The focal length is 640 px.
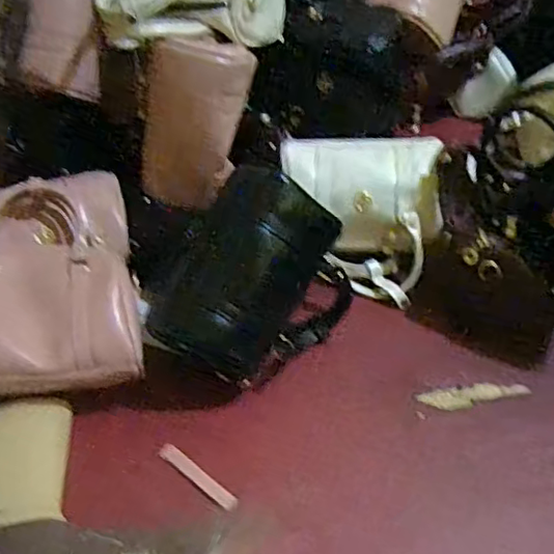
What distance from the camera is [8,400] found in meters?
0.681

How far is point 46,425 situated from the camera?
2.238 ft

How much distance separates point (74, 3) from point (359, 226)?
19.21 inches

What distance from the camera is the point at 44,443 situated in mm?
665

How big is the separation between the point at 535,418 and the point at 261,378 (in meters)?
0.337

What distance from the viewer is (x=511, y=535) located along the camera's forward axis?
2.144ft

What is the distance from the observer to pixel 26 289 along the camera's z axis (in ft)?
2.258

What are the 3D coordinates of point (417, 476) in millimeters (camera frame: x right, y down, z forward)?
(153, 221, 691)

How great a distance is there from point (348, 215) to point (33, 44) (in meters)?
0.486

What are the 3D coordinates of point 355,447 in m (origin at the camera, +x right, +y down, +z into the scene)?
(0.087, 0.195, 0.709)

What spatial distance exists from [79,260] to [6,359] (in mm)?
132

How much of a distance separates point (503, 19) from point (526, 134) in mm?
255

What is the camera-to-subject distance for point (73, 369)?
0.682m

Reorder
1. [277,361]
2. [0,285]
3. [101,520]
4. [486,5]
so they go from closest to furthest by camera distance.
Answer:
[101,520], [0,285], [277,361], [486,5]

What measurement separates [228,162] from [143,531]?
18.93 inches

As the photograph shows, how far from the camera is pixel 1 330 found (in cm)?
67.5

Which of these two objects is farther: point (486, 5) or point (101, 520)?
point (486, 5)

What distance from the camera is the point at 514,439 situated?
2.459 ft

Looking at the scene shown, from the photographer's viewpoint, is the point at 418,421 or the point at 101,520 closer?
the point at 101,520

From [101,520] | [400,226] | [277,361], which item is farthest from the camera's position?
[400,226]

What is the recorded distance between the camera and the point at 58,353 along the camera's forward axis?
0.694 meters

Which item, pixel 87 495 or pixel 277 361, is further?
pixel 277 361

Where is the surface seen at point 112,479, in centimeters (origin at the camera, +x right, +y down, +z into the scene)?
(-17.5, 21.7, 65.4)
